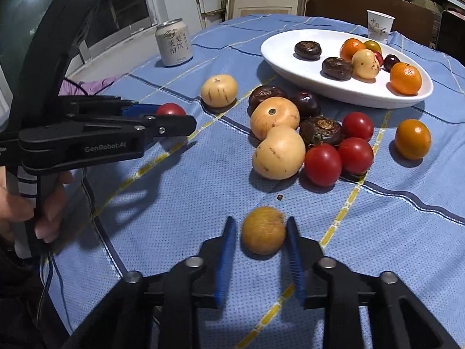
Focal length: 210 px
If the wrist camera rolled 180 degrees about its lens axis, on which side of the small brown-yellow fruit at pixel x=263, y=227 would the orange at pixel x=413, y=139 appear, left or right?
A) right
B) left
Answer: B) left
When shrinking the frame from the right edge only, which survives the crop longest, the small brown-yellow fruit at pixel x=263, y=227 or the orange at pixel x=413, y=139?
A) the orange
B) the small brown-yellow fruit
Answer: B) the small brown-yellow fruit
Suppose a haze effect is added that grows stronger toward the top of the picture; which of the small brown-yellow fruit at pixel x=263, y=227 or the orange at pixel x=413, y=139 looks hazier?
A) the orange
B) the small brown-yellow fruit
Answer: A) the orange
